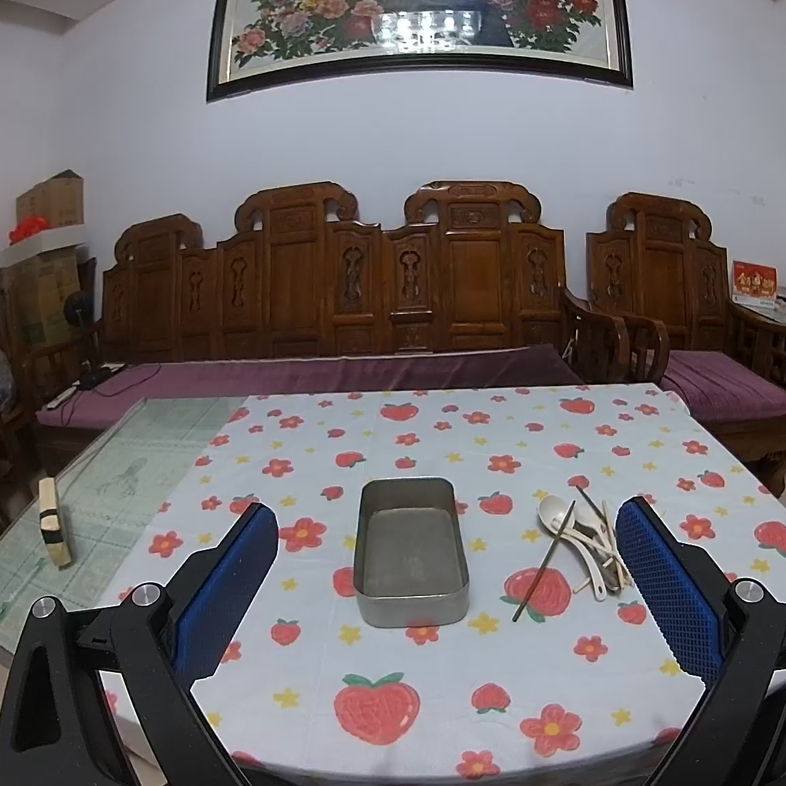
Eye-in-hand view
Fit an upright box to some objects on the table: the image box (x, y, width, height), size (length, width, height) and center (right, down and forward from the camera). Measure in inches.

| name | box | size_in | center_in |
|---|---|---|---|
| gray metal tray | [353, 477, 116, 151] | [8.4, 5.3, 2.2] | [0.6, 7.3, 19.1] |

